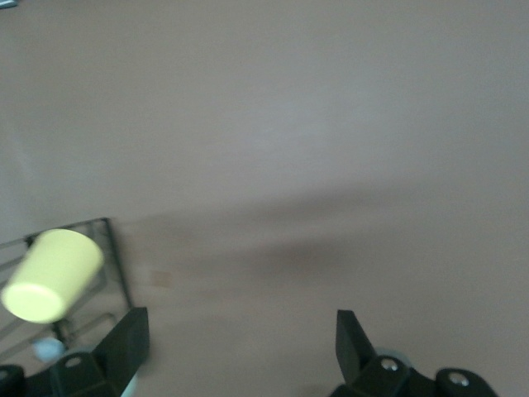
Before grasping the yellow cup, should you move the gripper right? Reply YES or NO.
NO

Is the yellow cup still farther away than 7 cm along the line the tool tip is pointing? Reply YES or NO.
YES

